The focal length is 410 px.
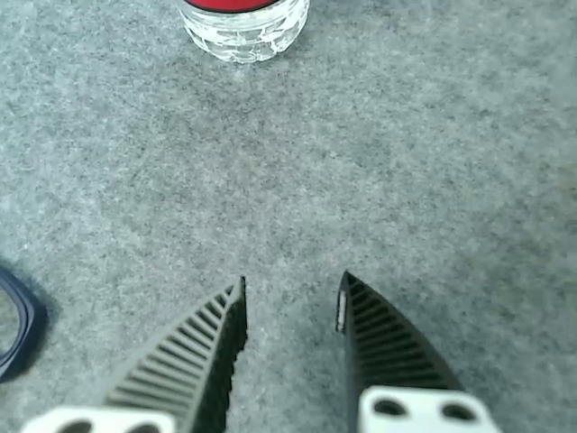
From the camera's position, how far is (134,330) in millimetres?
155

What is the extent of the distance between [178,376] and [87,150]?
129 mm

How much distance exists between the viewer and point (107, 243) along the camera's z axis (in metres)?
0.165

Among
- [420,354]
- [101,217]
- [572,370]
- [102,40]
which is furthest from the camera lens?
[102,40]

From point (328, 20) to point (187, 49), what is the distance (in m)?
0.066

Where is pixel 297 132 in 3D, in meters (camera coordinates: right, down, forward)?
(0.005, -0.036, 0.174)

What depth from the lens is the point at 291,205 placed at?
165 millimetres

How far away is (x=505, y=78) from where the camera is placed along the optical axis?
17.4cm

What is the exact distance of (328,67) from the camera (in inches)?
7.14

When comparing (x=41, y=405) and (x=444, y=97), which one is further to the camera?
(x=444, y=97)

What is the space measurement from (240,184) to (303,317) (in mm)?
60

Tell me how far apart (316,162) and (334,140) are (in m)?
0.012

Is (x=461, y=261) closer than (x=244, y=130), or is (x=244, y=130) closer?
(x=461, y=261)

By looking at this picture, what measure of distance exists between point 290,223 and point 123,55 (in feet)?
0.370

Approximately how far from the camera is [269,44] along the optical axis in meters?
0.175

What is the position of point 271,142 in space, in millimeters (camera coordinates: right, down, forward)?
(-6, -32, 173)

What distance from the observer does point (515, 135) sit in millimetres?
167

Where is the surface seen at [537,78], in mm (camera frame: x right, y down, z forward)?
(107, -59, 174)

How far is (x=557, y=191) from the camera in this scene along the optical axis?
0.160 m

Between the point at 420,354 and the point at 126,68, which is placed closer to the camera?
the point at 420,354

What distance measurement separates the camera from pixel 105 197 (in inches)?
6.73

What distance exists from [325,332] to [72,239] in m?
0.108

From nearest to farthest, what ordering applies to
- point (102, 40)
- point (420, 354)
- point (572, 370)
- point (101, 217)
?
point (420, 354)
point (572, 370)
point (101, 217)
point (102, 40)
